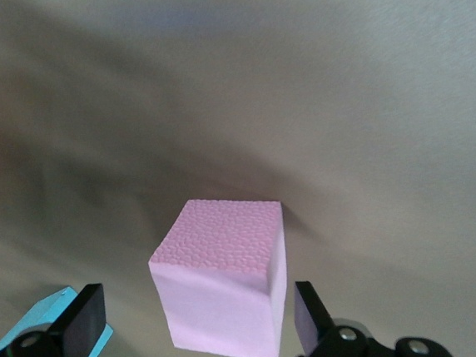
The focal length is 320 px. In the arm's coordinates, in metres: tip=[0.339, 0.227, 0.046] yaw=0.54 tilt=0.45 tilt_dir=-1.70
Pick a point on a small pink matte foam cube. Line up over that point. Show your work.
Small pink matte foam cube: pixel (224, 281)
Spot straight below the gripper: (200, 286)
Offset right in the image ~ 0.016 m
Offset up in the image ~ 0.017 m
Image right, in the arm's axes = (cos(yaw), sin(yaw)) = (cos(0.54), sin(0.54)) = (0.858, 0.514)
Image up, in the arm's axes = (-sin(yaw), cos(yaw)) = (-0.514, 0.858)
Move = offset right * image right + offset up * image up = 0.016 * (0.858, 0.514) + 0.017 * (-0.514, 0.858) = (0.005, 0.023) m
Target = tip + move = (0.339, 0.227) + (0.005, 0.023) = (0.344, 0.250) m
Length of the move = sqrt(0.005**2 + 0.023**2) = 0.024 m
Lined up already (within 0.02 m)? 0.024 >= 0.02, so no
